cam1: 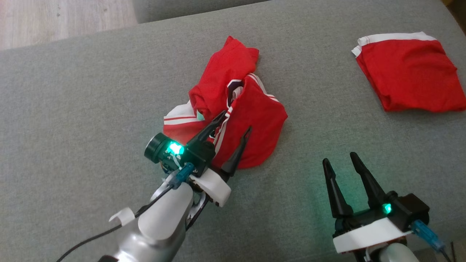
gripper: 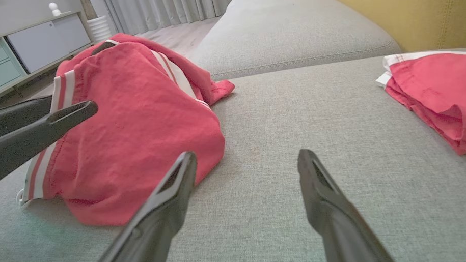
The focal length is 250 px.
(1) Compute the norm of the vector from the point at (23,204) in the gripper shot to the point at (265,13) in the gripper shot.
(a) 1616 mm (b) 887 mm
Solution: b
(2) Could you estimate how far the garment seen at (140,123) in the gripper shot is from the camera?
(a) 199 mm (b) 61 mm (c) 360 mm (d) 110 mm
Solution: a
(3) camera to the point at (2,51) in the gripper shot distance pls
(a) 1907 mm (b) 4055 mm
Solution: a
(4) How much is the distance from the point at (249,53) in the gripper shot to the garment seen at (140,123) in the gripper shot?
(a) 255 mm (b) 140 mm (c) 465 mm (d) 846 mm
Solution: c
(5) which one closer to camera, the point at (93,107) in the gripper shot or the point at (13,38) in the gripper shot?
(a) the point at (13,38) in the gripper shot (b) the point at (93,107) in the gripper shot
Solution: b
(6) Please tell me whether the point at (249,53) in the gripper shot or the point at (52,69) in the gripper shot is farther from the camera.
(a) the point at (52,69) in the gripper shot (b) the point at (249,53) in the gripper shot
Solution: a
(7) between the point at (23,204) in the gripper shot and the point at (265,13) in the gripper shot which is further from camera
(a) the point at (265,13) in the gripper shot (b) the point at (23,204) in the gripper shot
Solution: a
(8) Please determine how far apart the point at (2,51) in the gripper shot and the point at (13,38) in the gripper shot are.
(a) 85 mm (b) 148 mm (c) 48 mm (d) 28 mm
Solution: b
